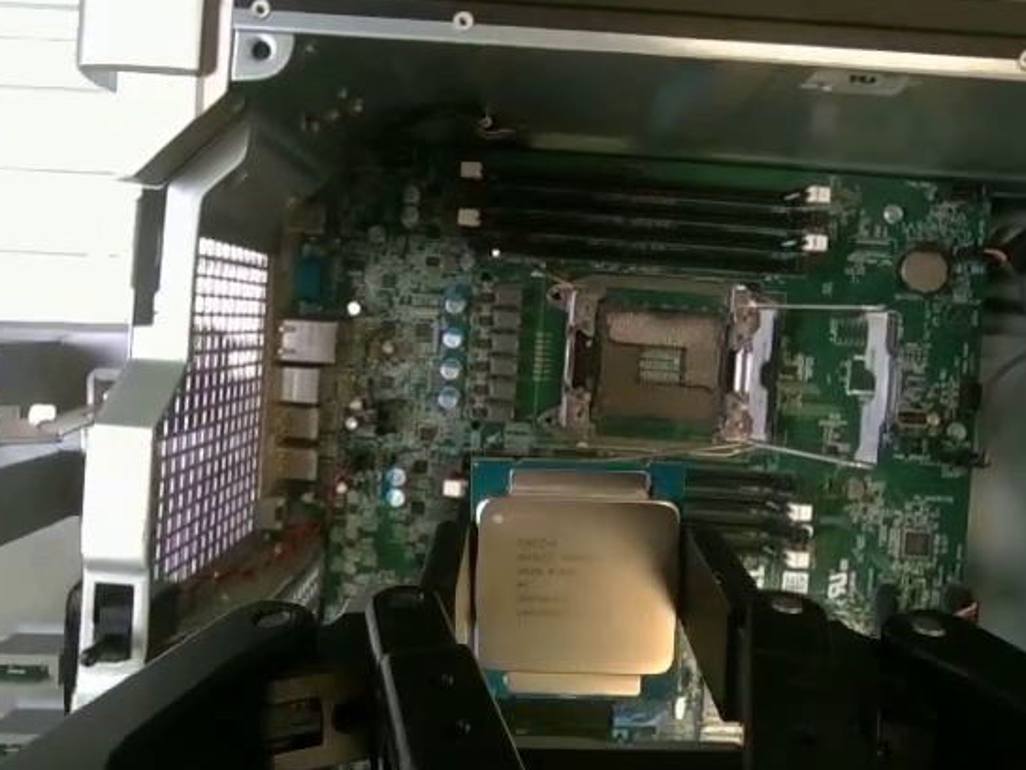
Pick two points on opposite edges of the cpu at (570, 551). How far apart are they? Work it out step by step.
True size ≈ 4.5 cm
Endpoints: (564, 695), (574, 463)
Apparent size = √((574 - 564)² + (695 - 463)²) = 232 px
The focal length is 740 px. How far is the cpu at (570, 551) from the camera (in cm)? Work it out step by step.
Distance from the camera = focal length · true size / apparent size = 740 · 4.5 / 232 = 14.4 cm
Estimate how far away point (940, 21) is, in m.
0.178
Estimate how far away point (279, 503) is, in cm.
31.4
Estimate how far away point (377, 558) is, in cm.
33.6
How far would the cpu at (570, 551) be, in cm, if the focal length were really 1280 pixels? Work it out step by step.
Distance from the camera = focal length · true size / apparent size = 1280 · 4.5 / 232 = 24.8 cm
